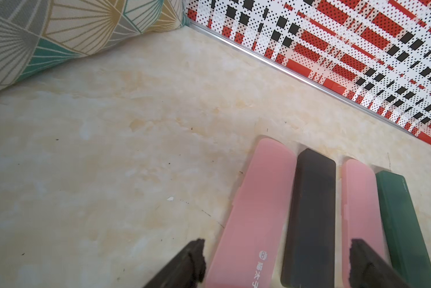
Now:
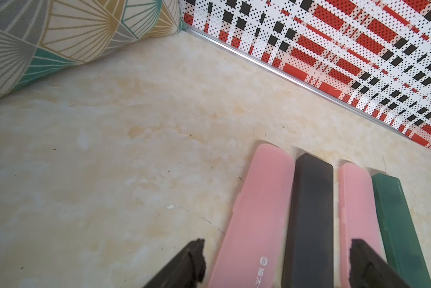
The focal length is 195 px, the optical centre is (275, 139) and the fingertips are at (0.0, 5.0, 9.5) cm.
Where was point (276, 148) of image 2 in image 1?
[278, 143]
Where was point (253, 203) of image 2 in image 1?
[253, 197]
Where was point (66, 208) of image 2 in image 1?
[67, 197]
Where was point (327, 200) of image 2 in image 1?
[329, 196]
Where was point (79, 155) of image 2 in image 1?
[81, 146]
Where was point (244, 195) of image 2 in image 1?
[244, 189]
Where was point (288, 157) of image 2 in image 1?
[290, 152]
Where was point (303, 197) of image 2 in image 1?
[304, 192]
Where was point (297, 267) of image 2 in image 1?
[296, 264]
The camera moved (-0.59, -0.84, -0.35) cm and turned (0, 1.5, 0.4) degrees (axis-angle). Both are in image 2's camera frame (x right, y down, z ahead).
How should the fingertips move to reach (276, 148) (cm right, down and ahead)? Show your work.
Match in image 1: (278, 143)
Lens distortion: small
Corrected for the turn = (278, 143) rotated by (0, -1.5, -0.4) degrees = (273, 143)
Shift in y = 143 - 148 = -5 px, too small to triangulate
Depth by eye ≈ 34.1 cm
Right of the camera ≈ 0.3 cm
Down from the camera ≈ 1.4 cm
Offset = (right, down, depth) - fingertips = (0.3, 1.4, 34.1) - (0.0, 5.0, 9.5) = (0.3, -3.6, 24.6) cm
Between the fingers? no
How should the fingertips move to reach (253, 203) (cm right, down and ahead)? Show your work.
Match in image 1: (253, 197)
Lens distortion: small
Corrected for the turn = (253, 197) rotated by (0, -1.5, -0.4) degrees = (248, 197)
Shift in y = 197 - 203 = -6 px, too small to triangulate
Depth by eye ≈ 28.5 cm
Right of the camera ≈ -3.2 cm
Down from the camera ≈ 8.7 cm
Offset = (right, down, depth) - fingertips = (-3.2, 8.7, 28.5) - (0.0, 5.0, 9.5) = (-3.2, 3.7, 19.0) cm
Between the fingers? no
